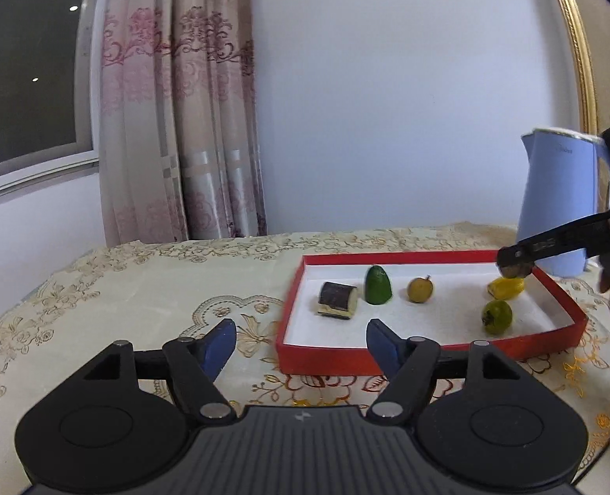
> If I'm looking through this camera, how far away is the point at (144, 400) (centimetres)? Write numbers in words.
Six centimetres
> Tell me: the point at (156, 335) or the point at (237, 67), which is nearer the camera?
The point at (156, 335)
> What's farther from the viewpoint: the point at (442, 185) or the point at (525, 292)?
The point at (442, 185)
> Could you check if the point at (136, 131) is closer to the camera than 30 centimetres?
No
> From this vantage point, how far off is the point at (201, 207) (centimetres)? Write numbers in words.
Eighty-five centimetres
